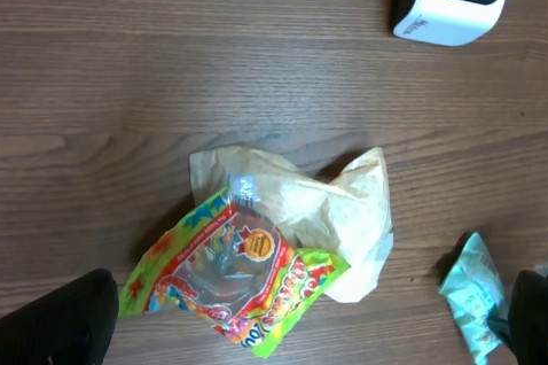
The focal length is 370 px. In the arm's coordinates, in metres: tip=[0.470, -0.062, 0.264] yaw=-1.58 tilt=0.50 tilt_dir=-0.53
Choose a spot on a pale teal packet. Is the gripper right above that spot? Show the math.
Pale teal packet: pixel (475, 269)
Spot straight below the gripper: (237, 192)
Offset right in the image ~ 0.250 m
Offset up in the image ~ -0.090 m
Image right, in the arm's axes = (cos(yaw), sin(yaw)) = (cos(-1.58), sin(-1.58)) = (-0.009, -1.000)
Image up, in the arm's axes = (-sin(yaw), cos(yaw)) = (1.000, -0.009)
Move = offset right * image right + offset up * image up = 0.250 * (-0.009, -1.000) + (-0.090) * (1.000, -0.009) = (-0.092, -0.249) m
Target = tip + move = (0.470, -0.062) + (-0.092, -0.249) = (0.378, -0.311) m
Length of the move = sqrt((-0.092)**2 + (-0.249)**2) = 0.265 m
Lined up (within 0.02 m)? 0.265 >= 0.02, so no
